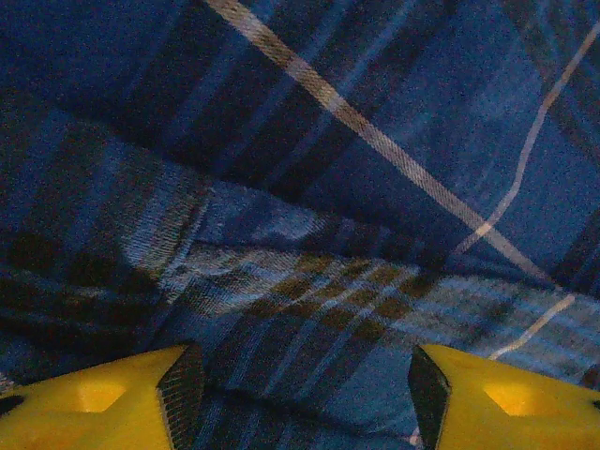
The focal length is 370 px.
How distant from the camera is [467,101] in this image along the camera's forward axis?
0.108 metres

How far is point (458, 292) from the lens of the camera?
125 millimetres

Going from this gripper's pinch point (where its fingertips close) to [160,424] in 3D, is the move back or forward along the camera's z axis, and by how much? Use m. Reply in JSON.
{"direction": "back", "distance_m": 0.024}

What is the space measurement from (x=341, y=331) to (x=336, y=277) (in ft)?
0.070

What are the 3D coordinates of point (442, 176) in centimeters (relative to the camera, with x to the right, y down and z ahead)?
(4.4, -1.5, 11.3)

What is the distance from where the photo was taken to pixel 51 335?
0.084 meters

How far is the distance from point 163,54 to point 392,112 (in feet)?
0.194

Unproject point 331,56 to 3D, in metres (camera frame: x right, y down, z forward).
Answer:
(0.008, -0.041, 0.089)

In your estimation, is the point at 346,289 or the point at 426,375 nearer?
the point at 426,375

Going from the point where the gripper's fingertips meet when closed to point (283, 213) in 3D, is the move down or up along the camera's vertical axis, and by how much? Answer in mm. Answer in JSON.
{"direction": "up", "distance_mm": 33}

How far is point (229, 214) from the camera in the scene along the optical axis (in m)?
0.089

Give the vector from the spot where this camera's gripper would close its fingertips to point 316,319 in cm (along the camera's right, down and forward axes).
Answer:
(0.4, -0.1, 1.6)

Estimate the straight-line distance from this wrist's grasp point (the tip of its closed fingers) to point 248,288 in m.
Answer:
0.020

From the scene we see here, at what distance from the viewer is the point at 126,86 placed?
7.7 cm

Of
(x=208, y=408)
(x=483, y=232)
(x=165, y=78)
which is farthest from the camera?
(x=483, y=232)

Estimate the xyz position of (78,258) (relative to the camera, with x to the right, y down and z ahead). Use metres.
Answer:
(-0.048, 0.007, 0.079)

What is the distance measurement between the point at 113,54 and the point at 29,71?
0.051ft

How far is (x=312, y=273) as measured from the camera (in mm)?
100

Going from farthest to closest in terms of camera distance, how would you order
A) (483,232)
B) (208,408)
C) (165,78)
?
(483,232) → (208,408) → (165,78)

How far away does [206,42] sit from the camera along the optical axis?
0.079 meters

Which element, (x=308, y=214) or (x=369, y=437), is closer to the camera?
(x=308, y=214)

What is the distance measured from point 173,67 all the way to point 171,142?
0.053 ft

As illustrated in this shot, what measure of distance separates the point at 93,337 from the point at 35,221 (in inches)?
1.23

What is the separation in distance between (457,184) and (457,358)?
57 mm

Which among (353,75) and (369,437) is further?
(369,437)

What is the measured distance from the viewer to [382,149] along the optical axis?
10.3cm

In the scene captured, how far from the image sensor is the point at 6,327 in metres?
0.080
